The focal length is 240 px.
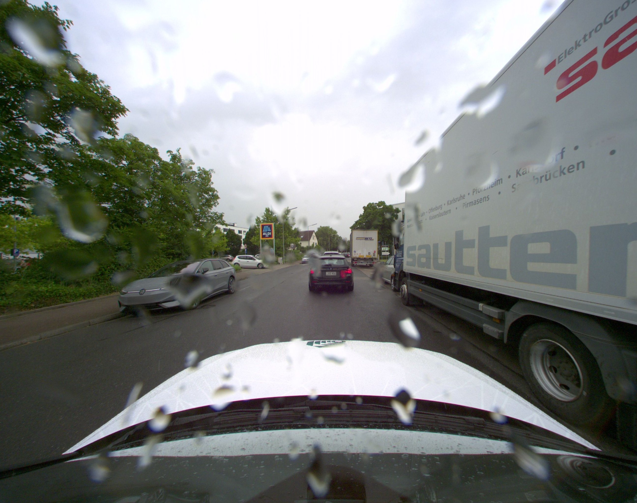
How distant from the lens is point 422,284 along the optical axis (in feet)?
18.0

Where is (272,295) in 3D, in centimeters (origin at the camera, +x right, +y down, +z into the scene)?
(-186, 163, 876)

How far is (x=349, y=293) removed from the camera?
8677 millimetres

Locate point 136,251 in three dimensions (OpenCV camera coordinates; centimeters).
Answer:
(-839, 7, 1075)

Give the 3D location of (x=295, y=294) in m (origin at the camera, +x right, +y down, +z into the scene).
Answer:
(-0.99, 1.59, 8.62)

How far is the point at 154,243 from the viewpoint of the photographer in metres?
11.7

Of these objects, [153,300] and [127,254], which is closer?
[153,300]

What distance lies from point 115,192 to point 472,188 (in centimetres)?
1555

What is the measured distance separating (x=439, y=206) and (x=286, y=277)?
1229cm

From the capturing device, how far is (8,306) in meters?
6.30

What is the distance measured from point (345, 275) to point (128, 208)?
10.7m

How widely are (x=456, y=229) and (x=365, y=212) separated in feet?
169

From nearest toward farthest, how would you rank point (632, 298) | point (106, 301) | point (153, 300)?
point (632, 298), point (153, 300), point (106, 301)

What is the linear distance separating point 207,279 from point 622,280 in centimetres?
885

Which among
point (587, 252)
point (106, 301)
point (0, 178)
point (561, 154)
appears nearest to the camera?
point (587, 252)

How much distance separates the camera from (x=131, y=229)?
37.4ft

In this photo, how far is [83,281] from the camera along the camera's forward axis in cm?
873

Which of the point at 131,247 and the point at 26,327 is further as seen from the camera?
the point at 131,247

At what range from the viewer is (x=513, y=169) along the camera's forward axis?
2.67 metres

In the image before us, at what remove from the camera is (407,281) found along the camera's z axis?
653 centimetres

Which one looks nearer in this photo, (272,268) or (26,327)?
(26,327)

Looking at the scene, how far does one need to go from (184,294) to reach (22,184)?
768cm

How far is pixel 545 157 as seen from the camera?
228 cm
